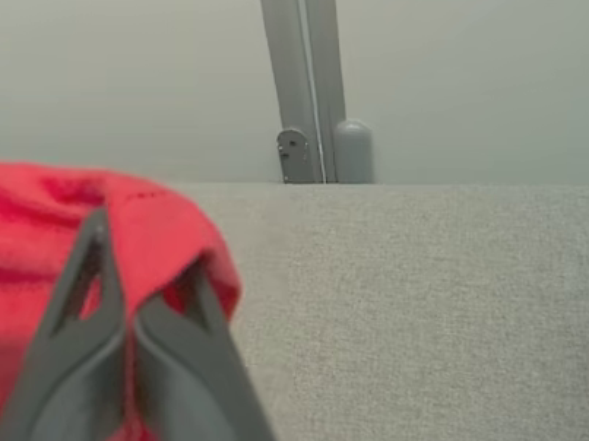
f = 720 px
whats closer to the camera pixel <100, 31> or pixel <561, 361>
Pixel <561, 361>
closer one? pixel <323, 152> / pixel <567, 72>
Pixel <567, 72>
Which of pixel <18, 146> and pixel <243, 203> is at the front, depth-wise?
Pixel <243, 203>
